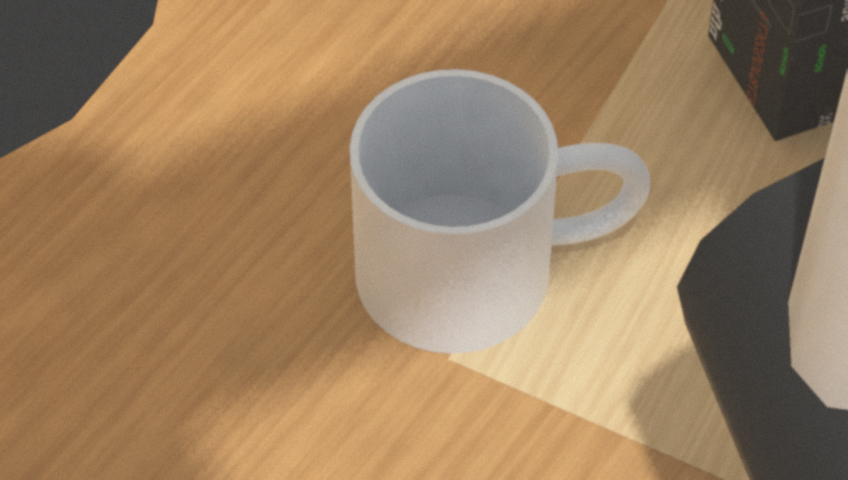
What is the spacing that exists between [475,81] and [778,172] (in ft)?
0.469

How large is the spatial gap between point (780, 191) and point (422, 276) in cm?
23.0

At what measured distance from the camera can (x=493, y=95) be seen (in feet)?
2.834

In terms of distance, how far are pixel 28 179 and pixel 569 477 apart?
0.817 ft

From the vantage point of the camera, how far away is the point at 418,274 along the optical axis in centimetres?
84.3

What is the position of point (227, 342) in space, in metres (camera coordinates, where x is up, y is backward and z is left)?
(-0.039, -0.884, 0.074)

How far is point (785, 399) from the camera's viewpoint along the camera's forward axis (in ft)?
2.022

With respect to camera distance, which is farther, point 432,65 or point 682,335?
point 432,65

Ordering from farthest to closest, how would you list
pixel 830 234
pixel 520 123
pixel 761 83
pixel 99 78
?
pixel 761 83
pixel 520 123
pixel 830 234
pixel 99 78

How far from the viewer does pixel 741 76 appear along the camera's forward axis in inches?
37.39

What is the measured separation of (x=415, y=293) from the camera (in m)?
0.853

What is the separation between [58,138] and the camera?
941 millimetres

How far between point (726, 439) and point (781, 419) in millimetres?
245

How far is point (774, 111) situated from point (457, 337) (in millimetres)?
163

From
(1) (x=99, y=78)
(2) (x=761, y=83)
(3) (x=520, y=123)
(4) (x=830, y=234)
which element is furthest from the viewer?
(2) (x=761, y=83)

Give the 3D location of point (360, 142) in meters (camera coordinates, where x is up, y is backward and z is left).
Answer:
(0.035, -0.847, 0.023)

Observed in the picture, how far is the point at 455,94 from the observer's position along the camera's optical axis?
0.869 meters

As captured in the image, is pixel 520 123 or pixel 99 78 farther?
pixel 520 123

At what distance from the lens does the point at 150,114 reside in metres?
0.949

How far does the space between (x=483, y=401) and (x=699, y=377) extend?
8.1 centimetres

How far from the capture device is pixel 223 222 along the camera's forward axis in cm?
91.7

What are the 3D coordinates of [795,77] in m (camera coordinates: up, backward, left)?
(0.063, -0.908, -0.143)

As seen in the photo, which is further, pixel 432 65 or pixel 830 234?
pixel 432 65
